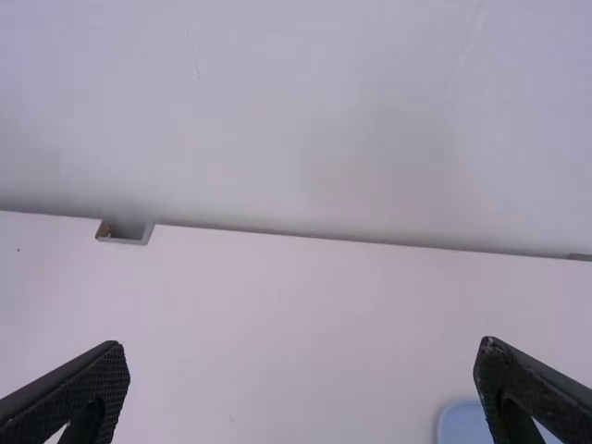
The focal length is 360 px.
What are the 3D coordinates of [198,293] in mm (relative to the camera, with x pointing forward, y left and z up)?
(399, 109, -74)

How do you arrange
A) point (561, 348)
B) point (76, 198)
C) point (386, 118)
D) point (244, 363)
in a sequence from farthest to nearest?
point (76, 198), point (561, 348), point (244, 363), point (386, 118)

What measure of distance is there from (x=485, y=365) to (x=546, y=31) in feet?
0.893

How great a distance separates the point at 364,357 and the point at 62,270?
347 millimetres

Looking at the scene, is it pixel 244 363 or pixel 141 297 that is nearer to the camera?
pixel 244 363

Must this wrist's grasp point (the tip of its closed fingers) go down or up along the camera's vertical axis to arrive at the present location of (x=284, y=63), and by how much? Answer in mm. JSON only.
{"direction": "up", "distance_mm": 166}

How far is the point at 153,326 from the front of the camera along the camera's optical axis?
0.374 meters

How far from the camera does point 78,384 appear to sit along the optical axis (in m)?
0.075

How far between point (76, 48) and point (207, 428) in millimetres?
343

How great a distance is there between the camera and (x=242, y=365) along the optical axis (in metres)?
0.356

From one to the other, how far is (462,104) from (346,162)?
0.117 meters

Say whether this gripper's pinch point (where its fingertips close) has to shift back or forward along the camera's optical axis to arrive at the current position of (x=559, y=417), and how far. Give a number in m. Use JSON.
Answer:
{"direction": "back", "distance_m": 0.030}

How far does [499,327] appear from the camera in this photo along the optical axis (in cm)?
39.2

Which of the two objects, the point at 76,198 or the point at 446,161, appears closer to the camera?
the point at 446,161

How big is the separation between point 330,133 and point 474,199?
18.4 cm

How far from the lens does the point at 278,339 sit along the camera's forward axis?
1.224 feet

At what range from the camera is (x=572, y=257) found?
18.43 inches

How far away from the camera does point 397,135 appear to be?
34.0 centimetres

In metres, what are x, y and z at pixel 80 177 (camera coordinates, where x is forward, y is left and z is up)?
(0.422, 0.255, 0.058)

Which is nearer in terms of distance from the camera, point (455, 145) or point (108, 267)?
point (455, 145)

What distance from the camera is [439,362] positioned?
0.368 meters

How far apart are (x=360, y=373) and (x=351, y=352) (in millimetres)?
21

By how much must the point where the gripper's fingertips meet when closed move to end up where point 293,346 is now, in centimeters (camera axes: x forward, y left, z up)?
(27.5, 0.4, -8.8)

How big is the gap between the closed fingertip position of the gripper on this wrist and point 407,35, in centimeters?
25.7

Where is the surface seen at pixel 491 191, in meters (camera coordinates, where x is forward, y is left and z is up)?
(0.388, -0.209, 0.038)

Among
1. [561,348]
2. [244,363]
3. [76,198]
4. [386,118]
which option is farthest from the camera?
[76,198]

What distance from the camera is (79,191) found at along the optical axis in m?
0.442
